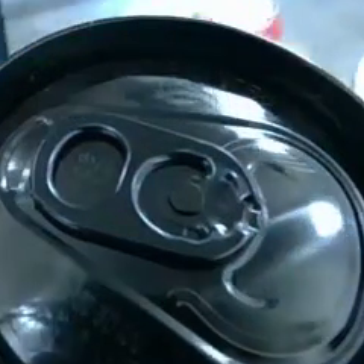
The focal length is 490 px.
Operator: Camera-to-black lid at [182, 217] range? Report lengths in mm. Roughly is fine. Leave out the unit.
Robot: 62
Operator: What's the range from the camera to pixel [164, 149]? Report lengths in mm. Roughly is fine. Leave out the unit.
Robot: 64
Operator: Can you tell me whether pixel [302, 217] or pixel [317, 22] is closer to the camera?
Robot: pixel [302, 217]
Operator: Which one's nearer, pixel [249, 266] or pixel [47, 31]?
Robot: pixel [249, 266]
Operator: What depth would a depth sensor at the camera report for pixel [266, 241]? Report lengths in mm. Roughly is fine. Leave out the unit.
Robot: 65
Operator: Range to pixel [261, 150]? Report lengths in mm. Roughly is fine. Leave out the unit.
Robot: 70
